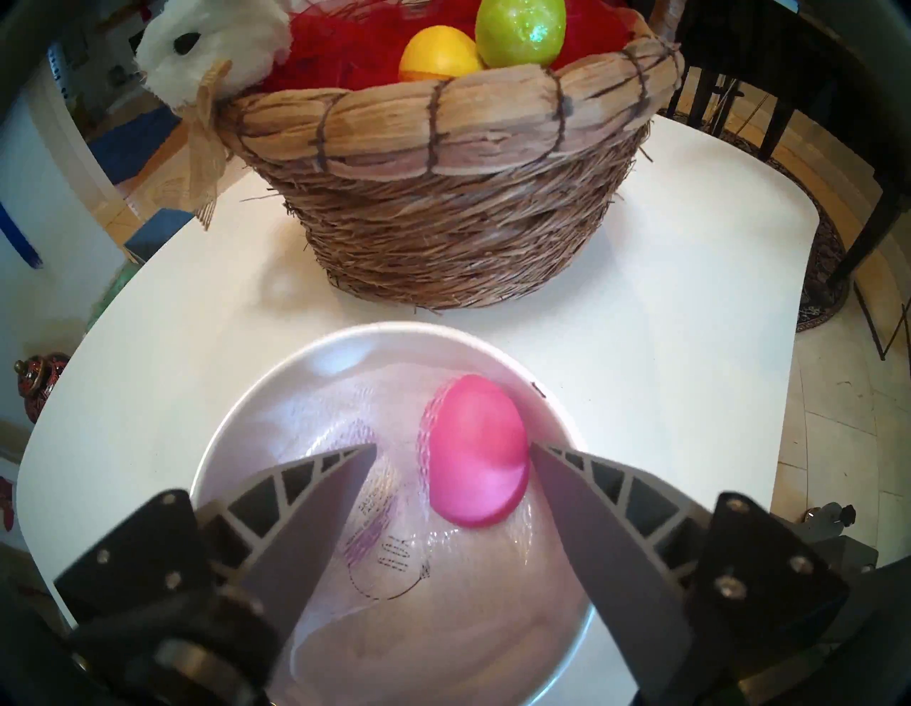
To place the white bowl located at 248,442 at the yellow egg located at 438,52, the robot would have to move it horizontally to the right in the image.
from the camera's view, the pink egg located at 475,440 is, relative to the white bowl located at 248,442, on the right.
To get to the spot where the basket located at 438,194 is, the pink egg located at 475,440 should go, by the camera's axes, 0.5 inches to the left, 3.3 inches up and 0.4 inches forward.
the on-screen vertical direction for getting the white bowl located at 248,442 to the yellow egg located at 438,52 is up
